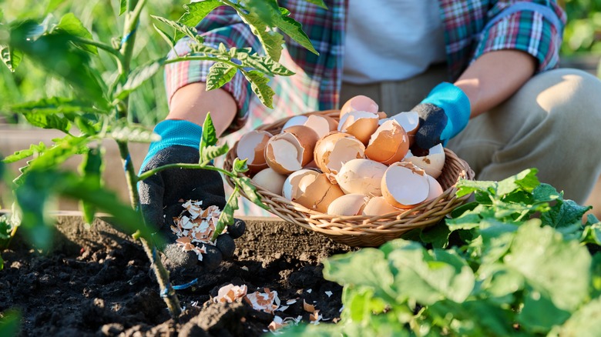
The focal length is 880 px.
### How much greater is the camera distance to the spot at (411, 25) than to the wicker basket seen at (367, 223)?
48.3 centimeters

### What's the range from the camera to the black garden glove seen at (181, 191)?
102.5 centimeters

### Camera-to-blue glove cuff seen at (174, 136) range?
106.7 centimeters

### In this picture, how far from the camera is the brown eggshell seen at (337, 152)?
104.8 centimeters

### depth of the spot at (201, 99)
119.0 centimeters

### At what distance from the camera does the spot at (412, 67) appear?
145.7 centimeters

